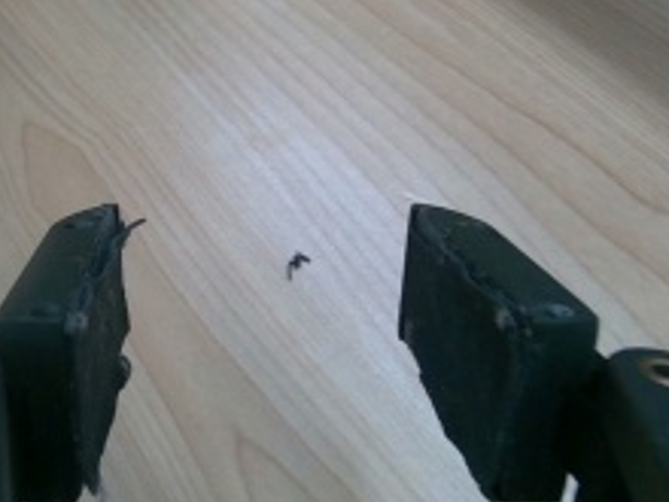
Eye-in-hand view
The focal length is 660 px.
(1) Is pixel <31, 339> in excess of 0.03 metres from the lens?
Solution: yes
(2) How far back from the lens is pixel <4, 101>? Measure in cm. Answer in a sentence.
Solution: From the lens, pixel <4, 101> is about 21.4 centimetres away.
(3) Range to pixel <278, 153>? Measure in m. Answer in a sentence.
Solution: Pixel <278, 153> sits 0.205 metres from the camera.
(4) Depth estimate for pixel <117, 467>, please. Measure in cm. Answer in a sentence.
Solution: The z-distance from the camera to pixel <117, 467> is 16.7 centimetres.
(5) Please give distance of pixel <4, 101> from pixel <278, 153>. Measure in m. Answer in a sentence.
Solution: The real-world distance between pixel <4, 101> and pixel <278, 153> is approximately 0.100 metres.
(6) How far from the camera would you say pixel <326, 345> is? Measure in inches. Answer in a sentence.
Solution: The distance from the camera to pixel <326, 345> is 7.1 inches.
